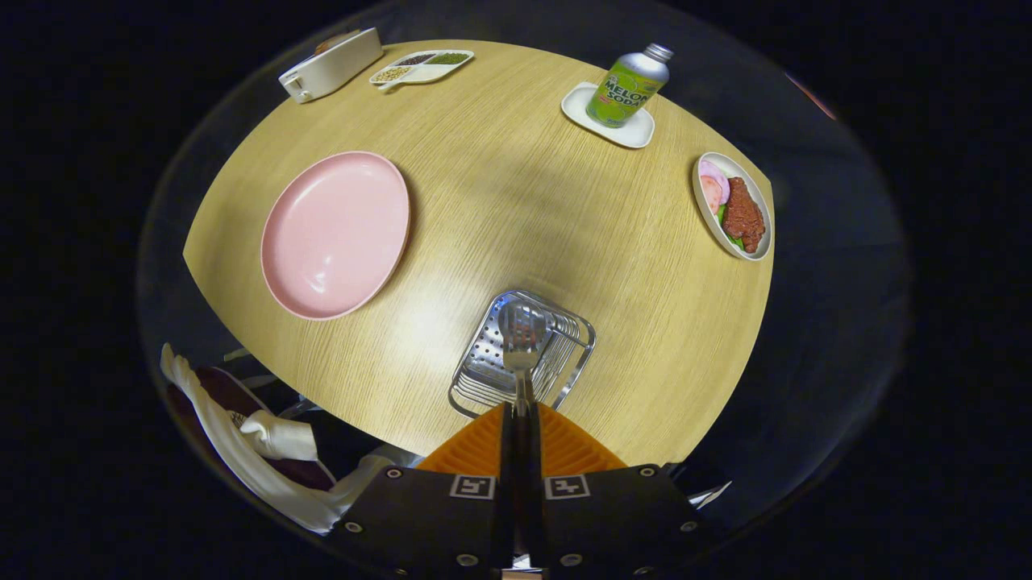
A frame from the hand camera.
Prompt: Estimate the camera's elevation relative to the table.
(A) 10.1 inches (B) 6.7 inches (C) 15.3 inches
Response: A

